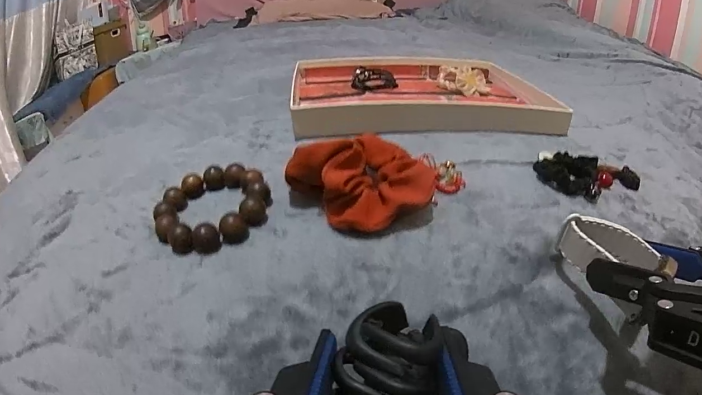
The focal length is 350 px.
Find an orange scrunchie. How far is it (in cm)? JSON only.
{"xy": [361, 203], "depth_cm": 21.2}
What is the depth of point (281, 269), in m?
0.195
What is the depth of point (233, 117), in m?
0.374
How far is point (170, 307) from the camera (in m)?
0.167
